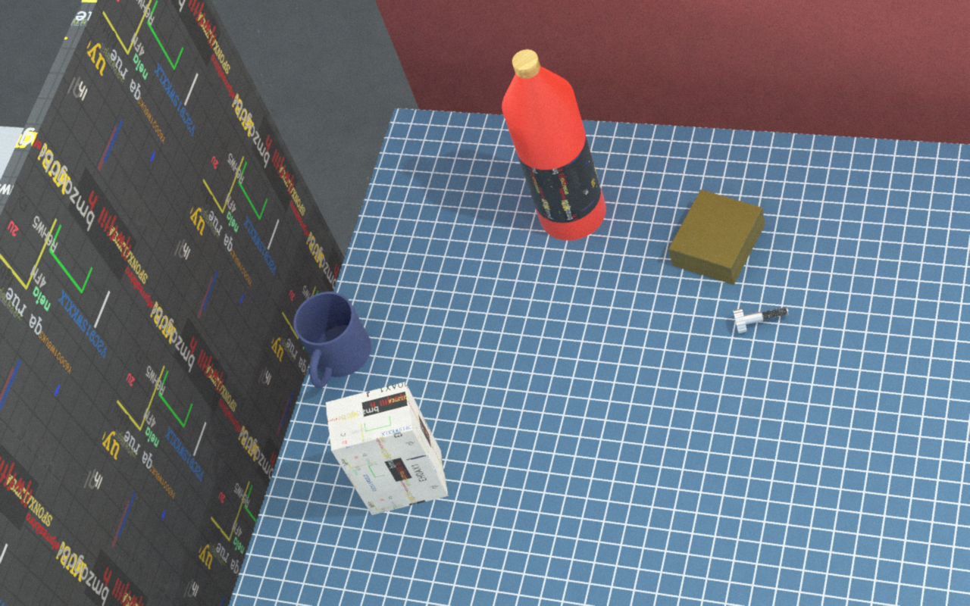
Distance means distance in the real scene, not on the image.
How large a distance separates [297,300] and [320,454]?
0.58m

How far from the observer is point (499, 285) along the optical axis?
2284 mm

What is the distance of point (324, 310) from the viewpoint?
2.27 meters

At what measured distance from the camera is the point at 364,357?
7.411ft

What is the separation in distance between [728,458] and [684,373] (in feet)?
0.42

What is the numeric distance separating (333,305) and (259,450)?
48.3cm

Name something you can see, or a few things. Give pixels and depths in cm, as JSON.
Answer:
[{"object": "mug", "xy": [331, 336], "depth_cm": 229.3}, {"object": "box", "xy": [386, 448], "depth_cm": 202.2}]

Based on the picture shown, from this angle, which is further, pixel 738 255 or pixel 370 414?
pixel 738 255

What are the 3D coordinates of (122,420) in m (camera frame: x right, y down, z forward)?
(-0.462, 0.150, 2.267)

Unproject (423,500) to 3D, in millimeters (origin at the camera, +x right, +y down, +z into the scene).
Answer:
(-73, 237, 2135)

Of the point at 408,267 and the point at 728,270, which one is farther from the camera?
the point at 408,267

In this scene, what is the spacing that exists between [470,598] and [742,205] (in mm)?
594

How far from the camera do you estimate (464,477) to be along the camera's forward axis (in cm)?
214.5

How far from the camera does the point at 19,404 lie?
2039 mm

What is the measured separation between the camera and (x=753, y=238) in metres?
2.22

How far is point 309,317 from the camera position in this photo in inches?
88.88

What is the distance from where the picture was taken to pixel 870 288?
2.16 metres

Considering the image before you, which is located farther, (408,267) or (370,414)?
(408,267)
